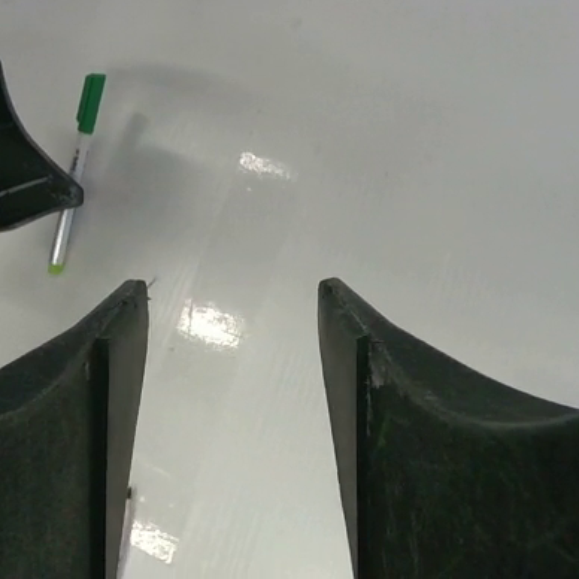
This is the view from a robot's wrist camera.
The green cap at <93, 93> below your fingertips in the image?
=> No
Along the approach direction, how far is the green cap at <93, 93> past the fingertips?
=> Approximately 0.236 m
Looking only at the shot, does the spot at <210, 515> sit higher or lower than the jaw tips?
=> Lower
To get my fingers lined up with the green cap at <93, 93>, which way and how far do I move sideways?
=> 0.095 m to the left
